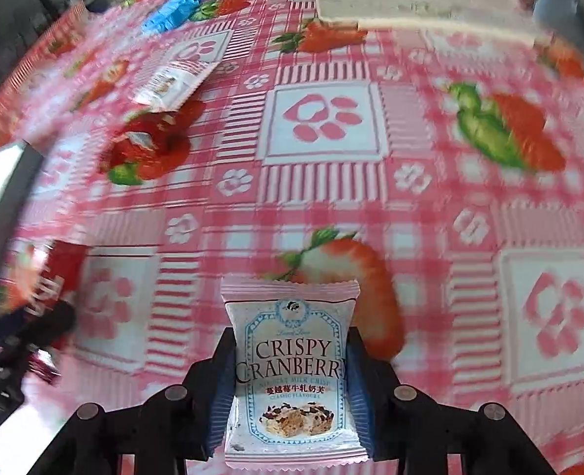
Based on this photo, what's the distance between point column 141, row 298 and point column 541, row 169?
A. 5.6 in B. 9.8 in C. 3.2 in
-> B
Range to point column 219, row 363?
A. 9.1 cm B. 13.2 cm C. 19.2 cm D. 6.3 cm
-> A
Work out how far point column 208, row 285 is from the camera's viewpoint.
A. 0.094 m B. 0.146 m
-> B
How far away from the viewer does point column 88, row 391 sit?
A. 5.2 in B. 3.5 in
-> A
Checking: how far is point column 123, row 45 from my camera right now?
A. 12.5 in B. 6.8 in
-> A
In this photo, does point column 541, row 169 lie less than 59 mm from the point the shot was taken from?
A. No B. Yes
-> A
